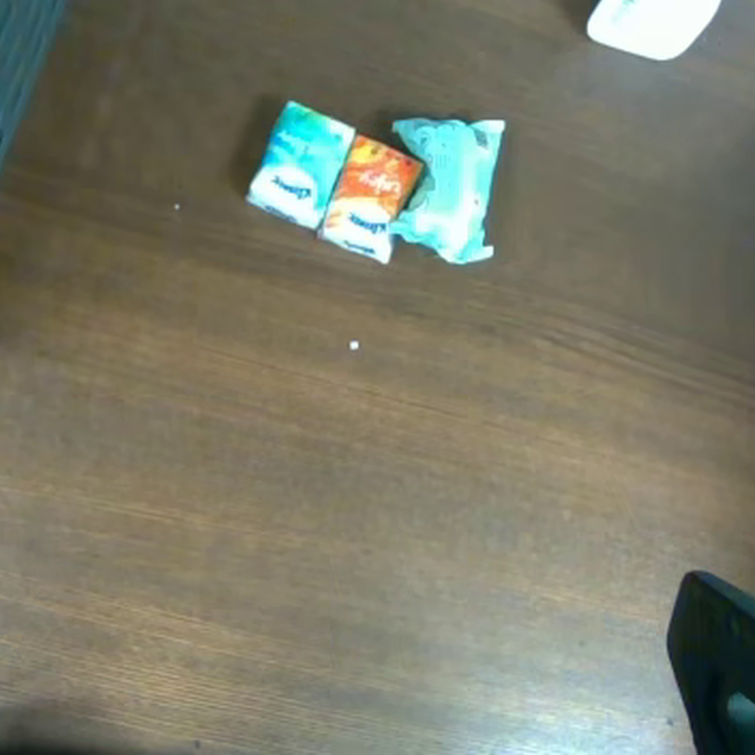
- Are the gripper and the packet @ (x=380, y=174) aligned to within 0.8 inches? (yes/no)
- No.
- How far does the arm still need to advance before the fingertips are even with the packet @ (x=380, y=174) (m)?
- Approx. 0.41 metres.
